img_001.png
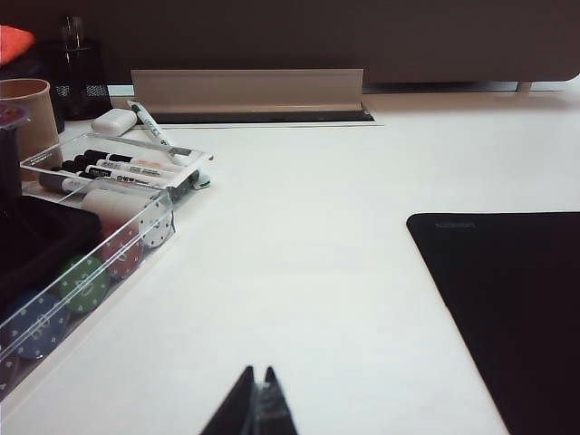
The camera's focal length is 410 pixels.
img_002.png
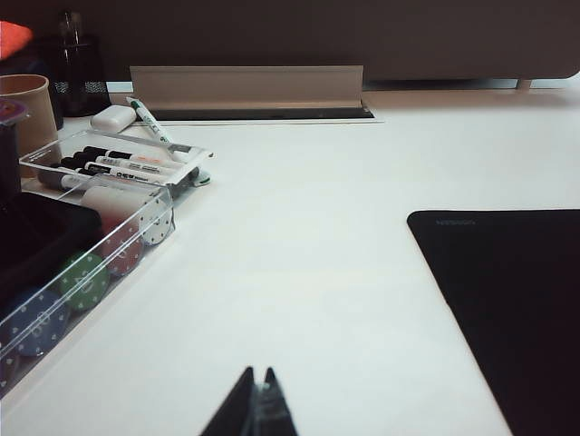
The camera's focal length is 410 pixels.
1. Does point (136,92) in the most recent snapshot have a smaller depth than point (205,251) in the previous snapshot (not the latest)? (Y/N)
N
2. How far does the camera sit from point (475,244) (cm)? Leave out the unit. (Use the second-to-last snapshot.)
36.0
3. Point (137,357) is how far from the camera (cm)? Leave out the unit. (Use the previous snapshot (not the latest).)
26.2
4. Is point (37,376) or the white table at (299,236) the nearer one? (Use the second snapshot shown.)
point (37,376)
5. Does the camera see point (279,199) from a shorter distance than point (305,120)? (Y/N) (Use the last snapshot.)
Y
